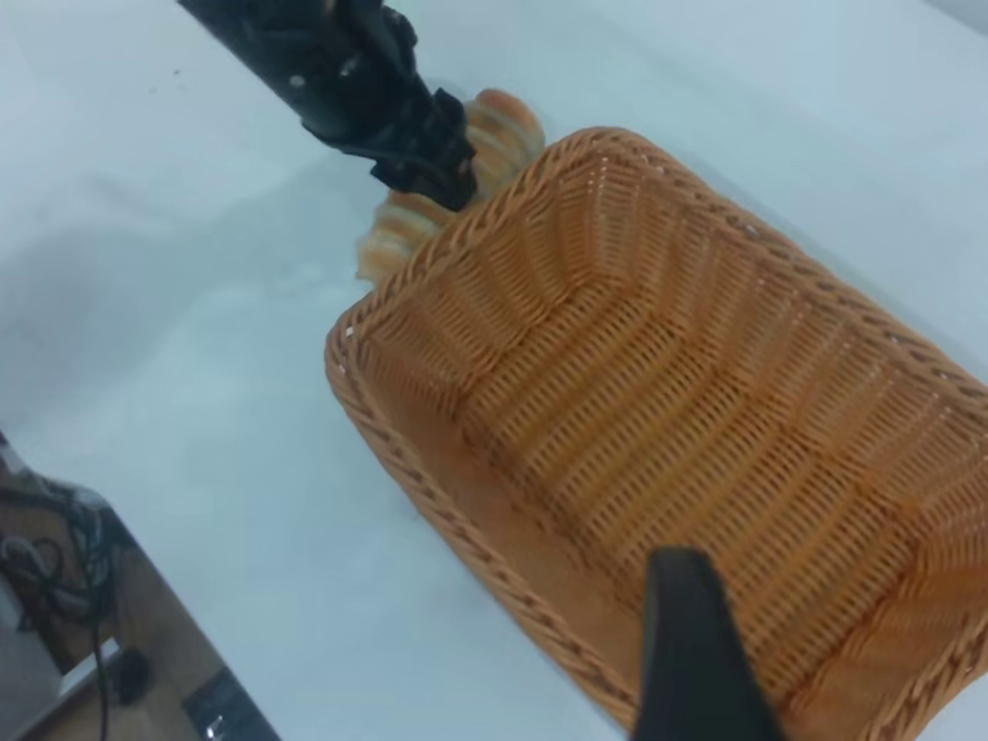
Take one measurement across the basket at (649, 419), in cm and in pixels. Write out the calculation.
True span ≈ 28.5 cm
Edges: (474, 207), (941, 707)
Span in pixels = sqrt((941 - 474)^2 + (707 - 207)^2) = 684 px
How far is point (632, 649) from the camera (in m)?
0.406
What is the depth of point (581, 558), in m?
0.458
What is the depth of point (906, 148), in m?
0.538
